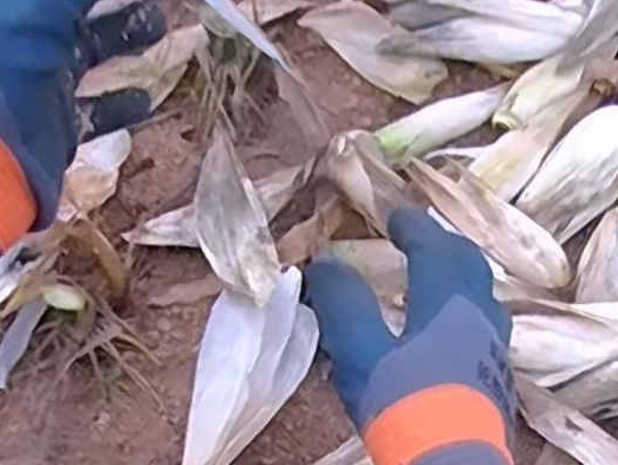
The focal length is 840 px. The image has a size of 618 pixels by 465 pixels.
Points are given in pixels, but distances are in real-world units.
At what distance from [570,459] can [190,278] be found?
0.385m

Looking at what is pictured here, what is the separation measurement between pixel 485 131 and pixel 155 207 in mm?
354

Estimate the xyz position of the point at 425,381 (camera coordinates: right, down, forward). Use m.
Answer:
(0.047, 0.060, 0.332)

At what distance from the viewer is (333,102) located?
0.878 metres

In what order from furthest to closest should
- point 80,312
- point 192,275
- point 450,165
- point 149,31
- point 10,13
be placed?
point 450,165
point 192,275
point 80,312
point 149,31
point 10,13

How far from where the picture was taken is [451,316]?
35.2 cm

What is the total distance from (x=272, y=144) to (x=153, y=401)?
0.283m

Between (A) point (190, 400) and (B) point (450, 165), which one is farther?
(B) point (450, 165)

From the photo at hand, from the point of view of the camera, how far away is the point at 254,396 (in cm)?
71.8

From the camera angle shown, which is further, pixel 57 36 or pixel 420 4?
pixel 420 4

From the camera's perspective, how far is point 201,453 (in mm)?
686

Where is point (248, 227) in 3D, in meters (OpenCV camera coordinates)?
(-0.054, -0.004, 0.778)

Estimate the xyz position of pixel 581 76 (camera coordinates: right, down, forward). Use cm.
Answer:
(28.9, -16.6, 87.9)

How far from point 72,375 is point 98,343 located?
39 mm

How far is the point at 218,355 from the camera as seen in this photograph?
2.366ft

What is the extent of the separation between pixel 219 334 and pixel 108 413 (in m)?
0.116

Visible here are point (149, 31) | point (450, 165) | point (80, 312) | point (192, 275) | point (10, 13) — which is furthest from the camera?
point (450, 165)

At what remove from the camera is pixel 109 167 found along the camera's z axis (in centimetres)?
81.1

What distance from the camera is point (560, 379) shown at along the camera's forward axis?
0.738m

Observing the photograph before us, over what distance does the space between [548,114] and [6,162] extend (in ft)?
2.255

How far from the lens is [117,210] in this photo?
0.849m

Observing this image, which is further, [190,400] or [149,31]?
[190,400]

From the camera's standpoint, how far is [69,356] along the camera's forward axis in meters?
0.735
